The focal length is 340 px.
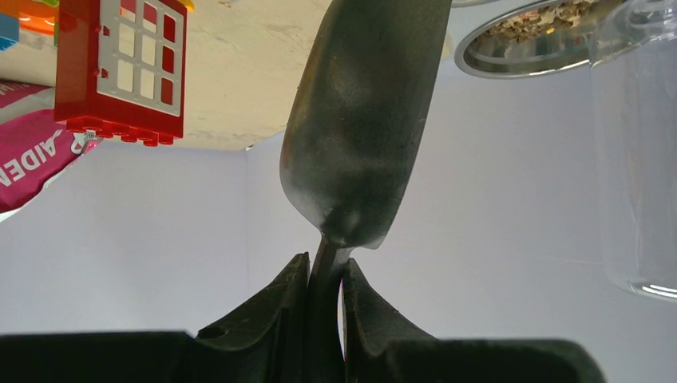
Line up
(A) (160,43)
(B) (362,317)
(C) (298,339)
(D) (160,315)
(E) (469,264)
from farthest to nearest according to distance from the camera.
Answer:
(D) (160,315) > (E) (469,264) > (A) (160,43) > (C) (298,339) > (B) (362,317)

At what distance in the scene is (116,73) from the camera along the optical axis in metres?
0.199

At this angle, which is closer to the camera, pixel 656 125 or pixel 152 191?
pixel 656 125

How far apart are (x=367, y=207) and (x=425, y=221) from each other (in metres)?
0.382

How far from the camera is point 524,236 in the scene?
14.31 inches

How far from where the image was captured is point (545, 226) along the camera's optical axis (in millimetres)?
345

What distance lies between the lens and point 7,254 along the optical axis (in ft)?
2.472

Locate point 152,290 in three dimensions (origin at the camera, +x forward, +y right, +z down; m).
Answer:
(0.911, -0.514, 0.258)

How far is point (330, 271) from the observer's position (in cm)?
11.0

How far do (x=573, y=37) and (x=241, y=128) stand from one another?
619 millimetres

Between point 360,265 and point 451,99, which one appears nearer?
point 451,99

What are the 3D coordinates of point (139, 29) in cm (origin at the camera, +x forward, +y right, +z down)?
(21.3, -12.8, -10.3)

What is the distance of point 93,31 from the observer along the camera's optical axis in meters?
0.190

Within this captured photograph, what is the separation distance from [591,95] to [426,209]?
22.7cm

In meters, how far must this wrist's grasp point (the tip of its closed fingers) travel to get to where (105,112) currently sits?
0.155

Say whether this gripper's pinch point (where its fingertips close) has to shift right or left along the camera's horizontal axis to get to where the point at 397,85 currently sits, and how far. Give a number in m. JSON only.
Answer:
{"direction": "right", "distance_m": 0.024}

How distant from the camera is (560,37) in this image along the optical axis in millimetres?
289

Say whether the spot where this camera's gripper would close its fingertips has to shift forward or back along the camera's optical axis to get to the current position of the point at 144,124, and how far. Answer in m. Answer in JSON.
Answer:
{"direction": "forward", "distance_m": 0.069}

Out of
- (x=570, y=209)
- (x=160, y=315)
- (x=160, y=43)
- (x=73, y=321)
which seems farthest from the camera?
(x=160, y=315)

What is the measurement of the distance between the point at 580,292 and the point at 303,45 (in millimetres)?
371

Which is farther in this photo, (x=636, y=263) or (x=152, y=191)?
(x=152, y=191)

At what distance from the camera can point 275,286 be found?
0.096 metres

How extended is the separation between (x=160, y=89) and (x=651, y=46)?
294 mm

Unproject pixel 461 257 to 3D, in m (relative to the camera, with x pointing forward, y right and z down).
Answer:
(0.427, 0.147, 0.078)

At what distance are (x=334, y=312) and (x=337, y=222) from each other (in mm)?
28

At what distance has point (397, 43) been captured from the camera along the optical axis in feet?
0.328

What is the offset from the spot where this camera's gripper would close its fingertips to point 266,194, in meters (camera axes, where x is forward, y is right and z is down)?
(0.786, -0.203, -0.025)
